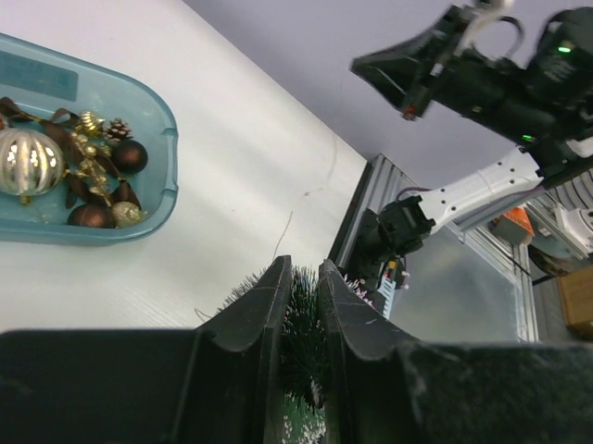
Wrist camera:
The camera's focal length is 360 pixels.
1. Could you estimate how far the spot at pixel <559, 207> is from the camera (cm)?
134
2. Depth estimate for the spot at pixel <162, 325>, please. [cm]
44
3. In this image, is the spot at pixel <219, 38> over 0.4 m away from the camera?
Yes.
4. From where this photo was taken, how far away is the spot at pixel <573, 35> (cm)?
27
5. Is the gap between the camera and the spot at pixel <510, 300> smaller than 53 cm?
No.
